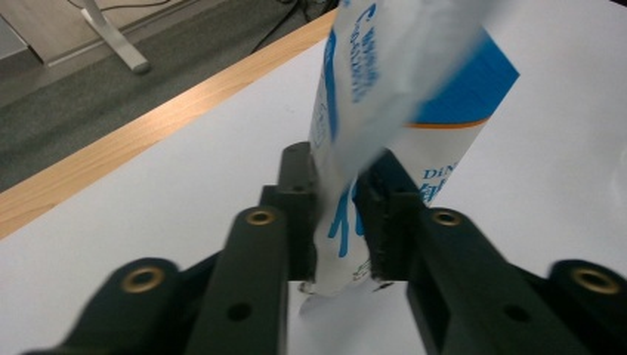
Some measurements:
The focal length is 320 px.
nearer the camera, the surface at 172,89 or the surface at 481,320 ... The surface at 481,320.
est. distance the surface at 79,82 to the surface at 175,207 ... 130.4 centimetres.
3D distance between the surface at 481,320 and the surface at 157,147 ... 26.3 centimetres.
the surface at 79,82 camera depth ... 120.1 centimetres.
camera-to-surface at 157,147 distance ... 25.9 centimetres.
the surface at 33,151 z distance from camera ... 103.1 centimetres.
the surface at 172,89 / the surface at 469,188 distance ... 119.3 centimetres.
